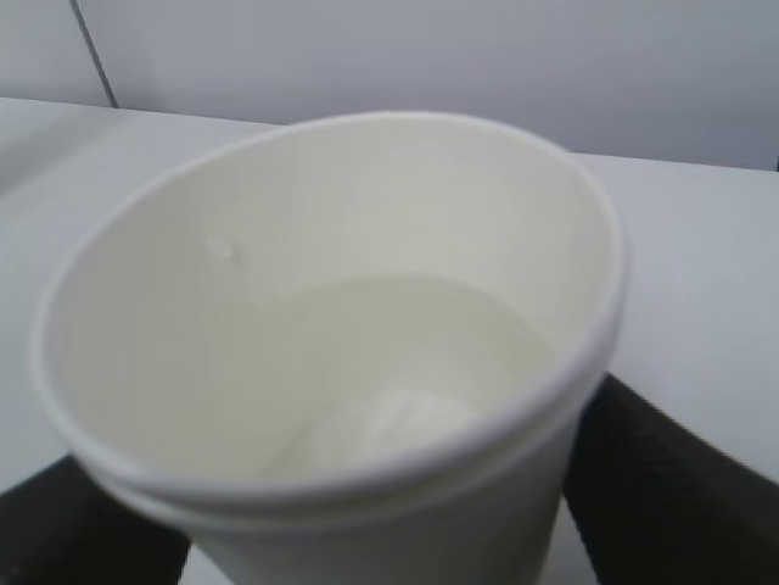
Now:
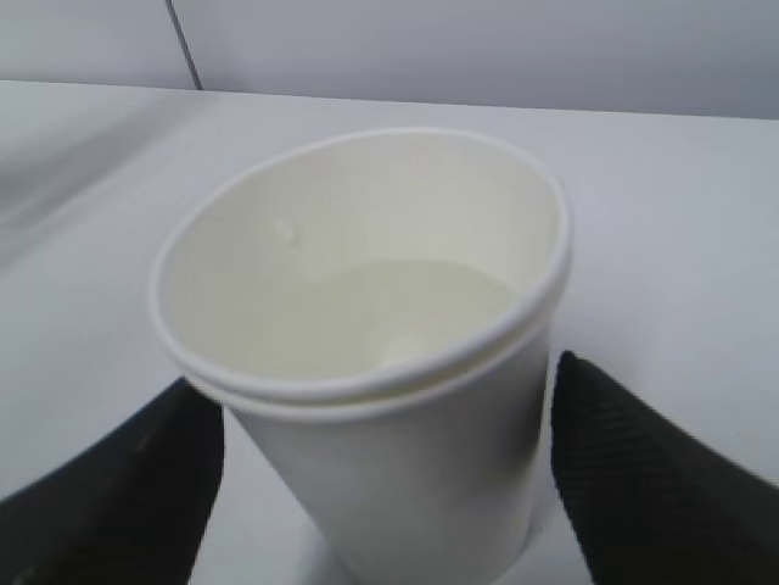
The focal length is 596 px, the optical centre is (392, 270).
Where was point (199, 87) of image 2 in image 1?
[113, 104]
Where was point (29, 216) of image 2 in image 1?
out of view
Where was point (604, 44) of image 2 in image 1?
[559, 76]
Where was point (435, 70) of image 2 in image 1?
[372, 96]
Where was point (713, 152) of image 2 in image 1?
[681, 211]
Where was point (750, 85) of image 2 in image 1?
[721, 129]
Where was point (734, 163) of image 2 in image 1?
[705, 227]
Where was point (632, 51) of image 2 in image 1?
[590, 86]
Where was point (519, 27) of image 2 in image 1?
[464, 53]
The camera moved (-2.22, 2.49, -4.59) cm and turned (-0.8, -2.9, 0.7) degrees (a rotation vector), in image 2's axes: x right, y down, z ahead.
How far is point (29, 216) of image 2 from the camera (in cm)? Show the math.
In image 1: out of view, so can't triangulate
Estimated depth ≈ 34.3 cm
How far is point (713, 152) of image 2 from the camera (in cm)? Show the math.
In image 1: (681, 211)
Lens distortion: small
With the camera's turn undone = (681, 211) rotated by (0.8, 2.9, -0.7) degrees = (719, 197)
Shift in y = 197 − 152 = 45 px
Pixels from centre = 197 − 270 = -73 px
Depth = (focal length × move down − pixels from centre × move ahead) ÷ shift = (596 × 2.49 − (-73) × (-4.59)) ÷ 45 = (1484.04 − 335.07) ÷ 45 = 1148.97 ÷ 45 = 25.5 cm
